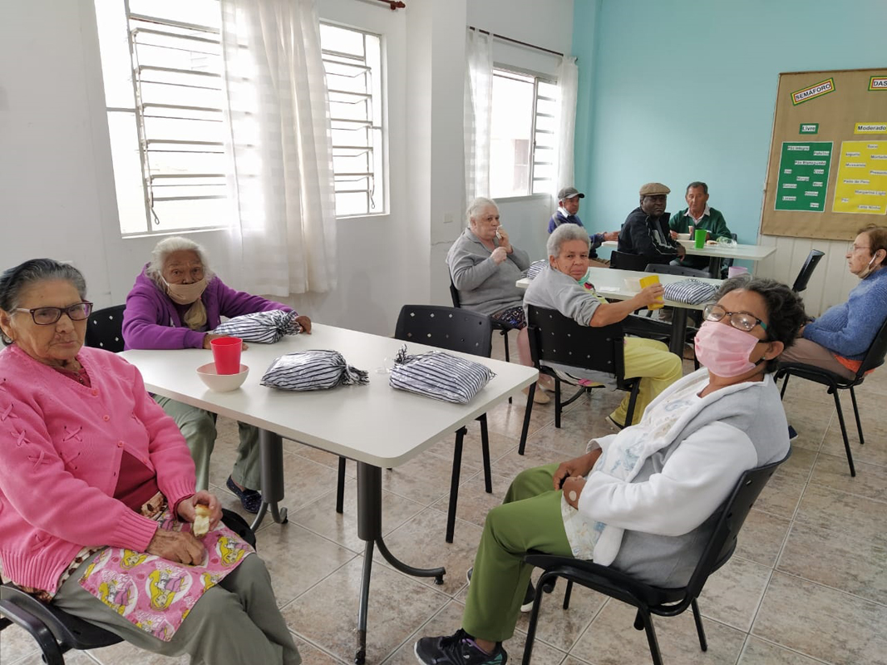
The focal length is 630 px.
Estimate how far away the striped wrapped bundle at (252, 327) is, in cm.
225.6
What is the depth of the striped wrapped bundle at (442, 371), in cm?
177.9
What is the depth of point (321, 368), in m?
1.801
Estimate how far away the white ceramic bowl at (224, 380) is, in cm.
174.8
